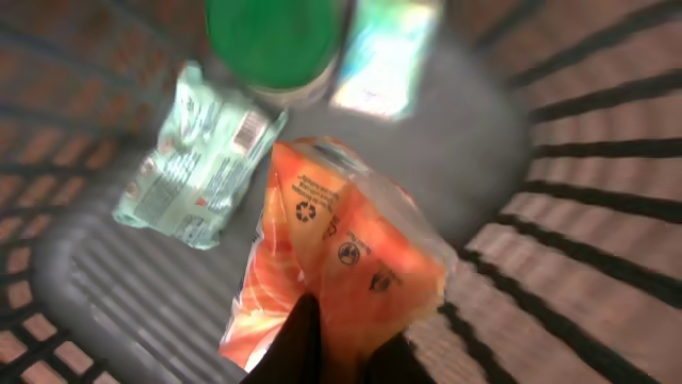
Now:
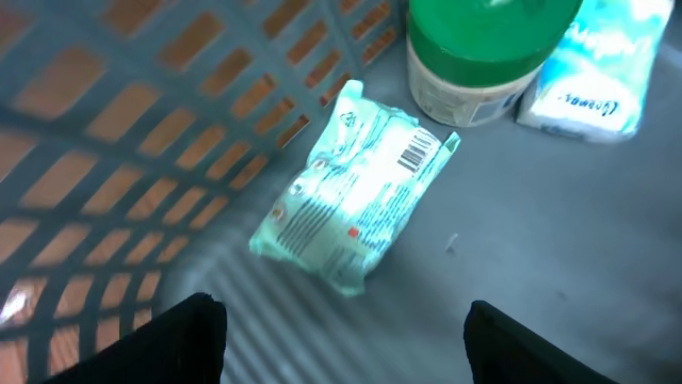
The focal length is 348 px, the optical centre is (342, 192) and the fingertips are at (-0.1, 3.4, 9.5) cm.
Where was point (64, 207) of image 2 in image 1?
out of view
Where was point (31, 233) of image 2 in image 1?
out of view
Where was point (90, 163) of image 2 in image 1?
out of view
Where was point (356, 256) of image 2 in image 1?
[203, 221]
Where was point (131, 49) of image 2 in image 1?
out of view
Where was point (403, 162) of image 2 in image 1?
[238, 141]
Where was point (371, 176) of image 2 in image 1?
[211, 154]
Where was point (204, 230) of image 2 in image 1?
[69, 206]
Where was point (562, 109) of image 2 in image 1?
[357, 96]
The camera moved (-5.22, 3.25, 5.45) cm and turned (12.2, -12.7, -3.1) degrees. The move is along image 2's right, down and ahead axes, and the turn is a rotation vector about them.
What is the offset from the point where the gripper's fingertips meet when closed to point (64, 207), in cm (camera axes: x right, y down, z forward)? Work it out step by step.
Match in image 1: out of view, so can't triangulate
Estimated depth ≈ 14.0 cm
Right of the camera ≈ -11.4 cm
Down from the camera ≈ 0.6 cm
Offset = (right, down, depth) - fingertips = (-11.4, 0.6, 14.0) - (-0.1, 3.4, 9.5) = (-11.3, -2.8, 4.5) cm
Between the fingers? no
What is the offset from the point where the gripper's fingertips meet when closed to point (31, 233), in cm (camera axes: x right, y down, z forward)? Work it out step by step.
Match in image 1: out of view, so can't triangulate
Estimated depth ≈ 13.8 cm
Right of the camera ≈ -12.5 cm
Down from the camera ≈ 1.6 cm
Offset = (right, down, depth) - fingertips = (-12.5, 1.6, 13.8) - (-0.1, 3.4, 9.5) = (-12.4, -1.8, 4.3) cm
Between the fingers? no
